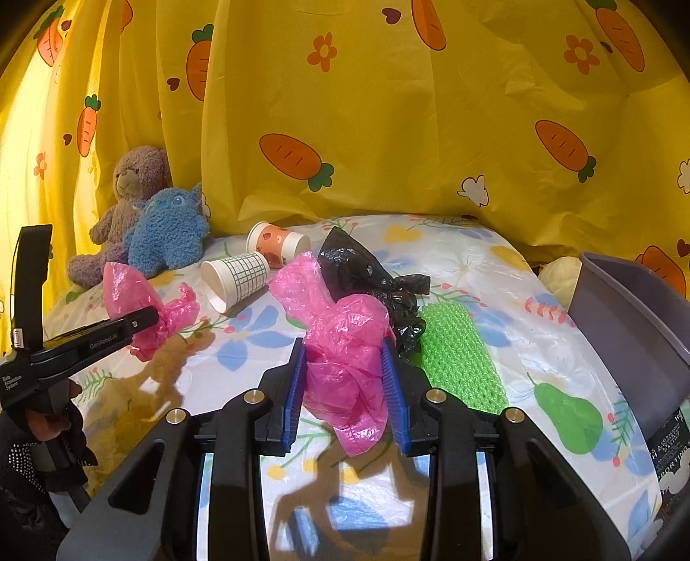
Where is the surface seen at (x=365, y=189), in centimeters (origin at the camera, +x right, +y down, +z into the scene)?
(4.2, -17.5, 47.9)

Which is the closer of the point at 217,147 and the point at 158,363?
the point at 158,363

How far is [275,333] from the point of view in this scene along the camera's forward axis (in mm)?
279

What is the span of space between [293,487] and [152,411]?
0.520 feet

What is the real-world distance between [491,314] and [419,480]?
20.0cm

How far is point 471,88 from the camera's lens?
32.3 centimetres

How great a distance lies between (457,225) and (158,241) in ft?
1.847

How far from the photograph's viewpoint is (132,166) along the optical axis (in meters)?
0.454

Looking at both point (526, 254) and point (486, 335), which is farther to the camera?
point (526, 254)

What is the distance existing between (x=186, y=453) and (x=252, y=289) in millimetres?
286

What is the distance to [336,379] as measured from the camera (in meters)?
0.105

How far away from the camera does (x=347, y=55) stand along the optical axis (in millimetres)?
324

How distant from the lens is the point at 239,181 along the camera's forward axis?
1.473 feet

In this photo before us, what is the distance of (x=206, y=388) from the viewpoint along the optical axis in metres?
0.215

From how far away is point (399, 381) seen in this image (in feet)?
0.276

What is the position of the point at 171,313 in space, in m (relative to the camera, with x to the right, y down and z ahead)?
(-0.179, 0.032, 0.235)

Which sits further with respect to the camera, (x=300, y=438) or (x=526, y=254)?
(x=526, y=254)
